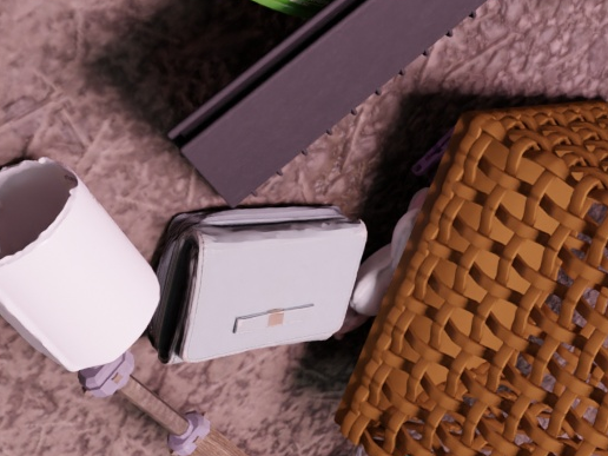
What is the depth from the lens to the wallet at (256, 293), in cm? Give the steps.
Opposite edges: (154, 267), (359, 267)
Actual size across the line of sight ≈ 13.1 cm
Size in the image = 359 - 154 = 205 px
Focal length ≈ 1080 px
Distance from the camera = focal length * actual size / size in the image = 1080 * 13.1 / 205 = 69.0 cm
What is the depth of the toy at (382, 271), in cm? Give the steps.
Opposite edges: (429, 187), (335, 336)
Actual size across the line of sight ≈ 12.3 cm
Size in the image = sqrt((429 - 335)^2 + (336 - 187)^2) = 176 px
Distance from the camera = focal length * actual size / size in the image = 1080 * 12.3 / 176 = 75.5 cm
